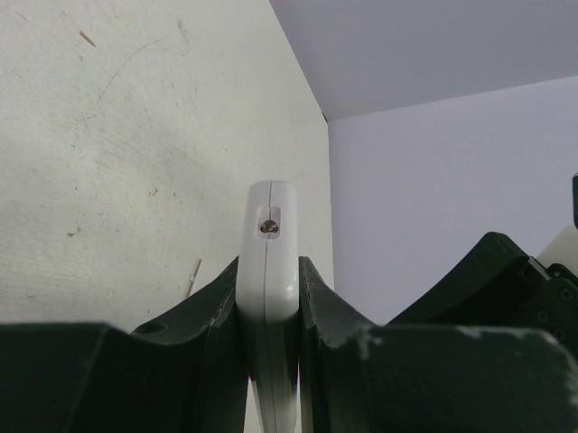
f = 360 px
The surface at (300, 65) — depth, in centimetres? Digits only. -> 81.1
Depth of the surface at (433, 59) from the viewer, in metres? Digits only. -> 0.776
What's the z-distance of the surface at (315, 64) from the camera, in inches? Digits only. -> 31.8
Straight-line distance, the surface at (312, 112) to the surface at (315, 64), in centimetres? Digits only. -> 10.8
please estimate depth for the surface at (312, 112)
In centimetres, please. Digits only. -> 81.9
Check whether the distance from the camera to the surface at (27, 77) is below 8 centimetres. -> No.
